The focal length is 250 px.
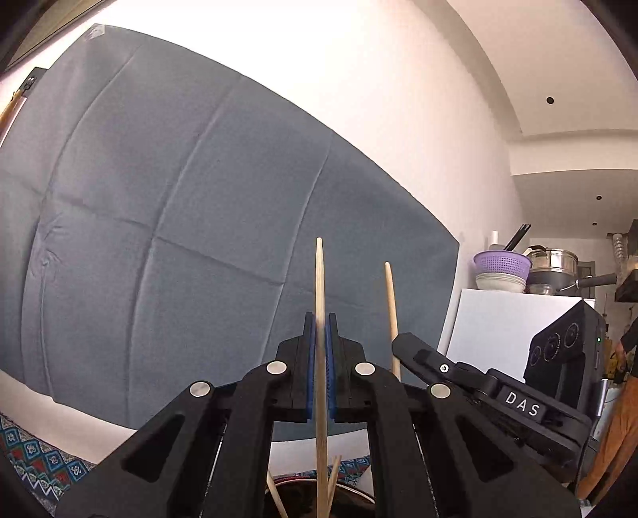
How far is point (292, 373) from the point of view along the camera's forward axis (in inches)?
3.12

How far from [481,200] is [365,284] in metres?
0.84

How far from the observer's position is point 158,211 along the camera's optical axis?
0.894ft

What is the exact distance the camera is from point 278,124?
36.8cm

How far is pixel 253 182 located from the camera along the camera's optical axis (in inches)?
13.80

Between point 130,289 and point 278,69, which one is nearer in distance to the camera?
point 130,289

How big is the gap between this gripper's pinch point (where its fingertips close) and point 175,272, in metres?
0.25

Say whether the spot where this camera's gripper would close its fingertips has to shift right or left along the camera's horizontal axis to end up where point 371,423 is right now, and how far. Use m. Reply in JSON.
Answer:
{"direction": "right", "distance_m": 0.017}

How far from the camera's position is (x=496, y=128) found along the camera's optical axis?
128.7 cm

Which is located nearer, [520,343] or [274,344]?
[274,344]

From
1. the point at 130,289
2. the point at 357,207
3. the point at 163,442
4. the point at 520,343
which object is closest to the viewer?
the point at 163,442

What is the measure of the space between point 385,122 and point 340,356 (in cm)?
60.4

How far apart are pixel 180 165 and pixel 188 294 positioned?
18.0cm

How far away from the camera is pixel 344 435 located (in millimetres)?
480

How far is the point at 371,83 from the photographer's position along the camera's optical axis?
503mm

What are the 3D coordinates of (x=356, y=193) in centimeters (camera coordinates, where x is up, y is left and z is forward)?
(13.2, -7.7, 47.0)

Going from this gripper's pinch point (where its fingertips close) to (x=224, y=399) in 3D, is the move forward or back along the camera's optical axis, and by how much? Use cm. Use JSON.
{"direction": "back", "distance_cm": 6.3}

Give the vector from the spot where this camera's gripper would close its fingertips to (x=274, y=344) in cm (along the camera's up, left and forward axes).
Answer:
(-10.1, 6.9, 24.3)

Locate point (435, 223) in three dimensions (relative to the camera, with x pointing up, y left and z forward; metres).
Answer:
(0.105, -0.340, 0.650)

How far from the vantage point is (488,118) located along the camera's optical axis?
3.842 feet

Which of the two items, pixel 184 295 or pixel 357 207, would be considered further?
pixel 357 207

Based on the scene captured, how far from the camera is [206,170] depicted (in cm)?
30.9

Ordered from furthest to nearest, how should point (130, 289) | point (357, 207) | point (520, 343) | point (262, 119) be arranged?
1. point (520, 343)
2. point (357, 207)
3. point (262, 119)
4. point (130, 289)

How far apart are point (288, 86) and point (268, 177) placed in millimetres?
196

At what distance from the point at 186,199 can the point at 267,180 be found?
129 mm

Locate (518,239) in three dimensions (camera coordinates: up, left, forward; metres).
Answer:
(0.066, -0.637, 0.587)

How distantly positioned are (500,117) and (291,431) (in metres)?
2.51
